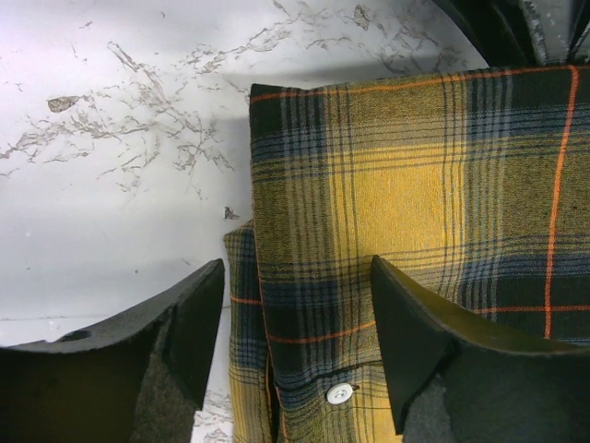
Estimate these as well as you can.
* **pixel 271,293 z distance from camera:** 15.6 cm
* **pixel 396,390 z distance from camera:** 11.1 cm
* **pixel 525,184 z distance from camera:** 15.0 cm
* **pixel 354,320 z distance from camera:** 15.8 cm
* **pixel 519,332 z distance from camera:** 7.7 cm
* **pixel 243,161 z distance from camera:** 19.5 cm
